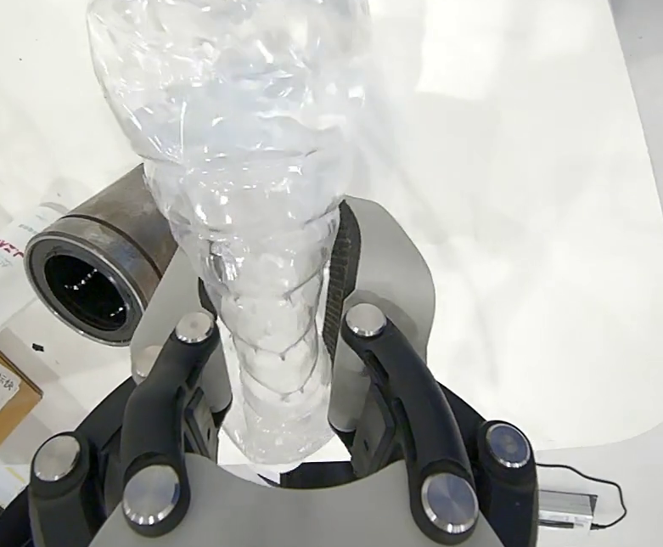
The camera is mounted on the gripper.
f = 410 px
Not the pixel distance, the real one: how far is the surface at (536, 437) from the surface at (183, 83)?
243 millimetres
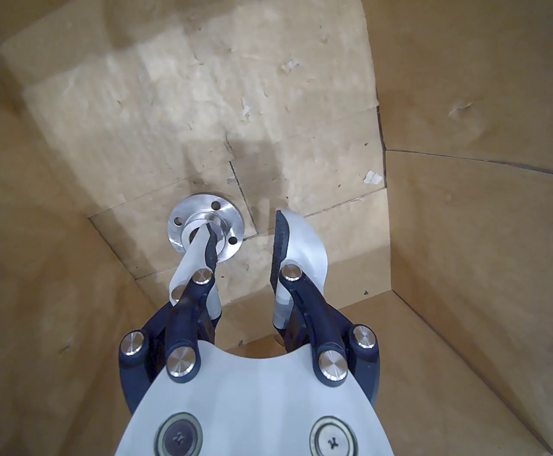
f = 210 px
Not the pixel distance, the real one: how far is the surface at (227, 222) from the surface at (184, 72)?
97 millimetres
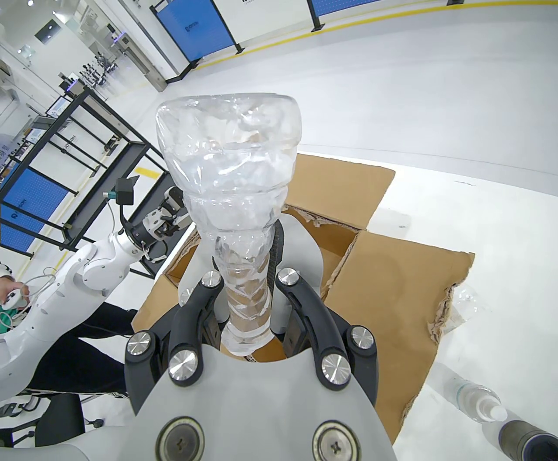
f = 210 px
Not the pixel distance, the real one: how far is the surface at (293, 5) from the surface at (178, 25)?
2183 millimetres
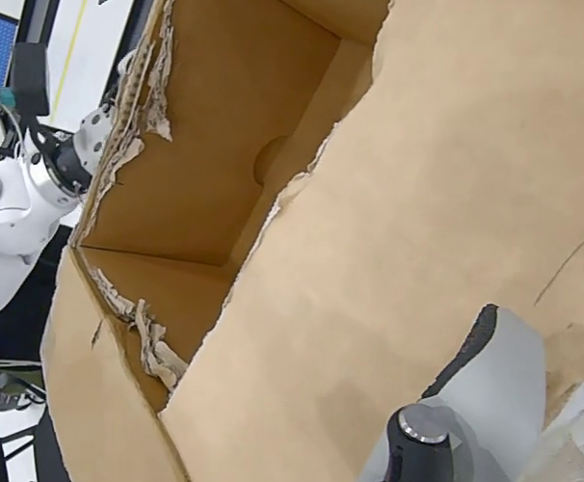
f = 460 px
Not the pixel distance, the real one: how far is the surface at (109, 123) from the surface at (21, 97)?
95 millimetres
